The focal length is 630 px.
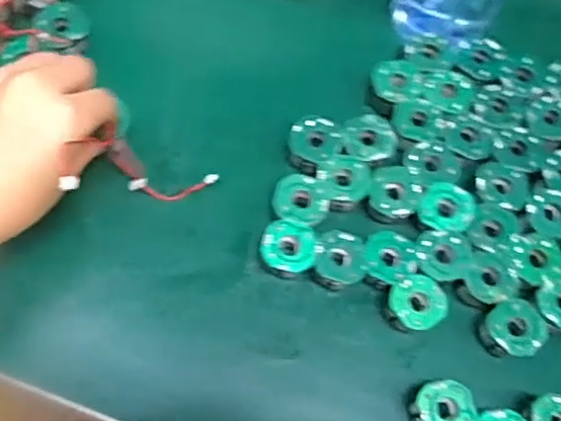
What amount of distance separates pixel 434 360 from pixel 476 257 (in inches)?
3.32

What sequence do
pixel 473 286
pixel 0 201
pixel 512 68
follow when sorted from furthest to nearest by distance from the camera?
pixel 512 68 → pixel 473 286 → pixel 0 201

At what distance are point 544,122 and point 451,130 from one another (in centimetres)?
6.1

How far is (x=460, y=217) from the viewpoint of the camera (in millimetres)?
387

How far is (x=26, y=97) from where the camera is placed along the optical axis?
29.7cm

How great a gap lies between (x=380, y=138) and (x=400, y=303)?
0.105m

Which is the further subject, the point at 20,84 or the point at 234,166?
the point at 234,166

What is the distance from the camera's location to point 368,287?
381 mm

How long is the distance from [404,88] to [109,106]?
0.622ft

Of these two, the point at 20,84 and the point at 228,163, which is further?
the point at 228,163

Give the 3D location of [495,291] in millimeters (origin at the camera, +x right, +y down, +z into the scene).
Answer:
(123, 48, 371)

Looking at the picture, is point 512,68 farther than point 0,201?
Yes

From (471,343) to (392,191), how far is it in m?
0.115

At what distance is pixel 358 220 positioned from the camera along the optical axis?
40.4cm

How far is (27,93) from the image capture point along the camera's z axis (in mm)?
298

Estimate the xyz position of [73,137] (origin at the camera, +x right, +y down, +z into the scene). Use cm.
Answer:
(-10.2, -3.5, 30.4)

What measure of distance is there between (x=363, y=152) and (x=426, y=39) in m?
0.096

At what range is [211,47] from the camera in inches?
17.92

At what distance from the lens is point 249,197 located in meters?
0.392

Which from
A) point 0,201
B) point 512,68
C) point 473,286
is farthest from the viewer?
point 512,68

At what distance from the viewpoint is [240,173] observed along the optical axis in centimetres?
40.0

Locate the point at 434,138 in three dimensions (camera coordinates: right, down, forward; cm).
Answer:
(9.4, -4.3, 40.5)

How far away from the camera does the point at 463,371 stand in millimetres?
414
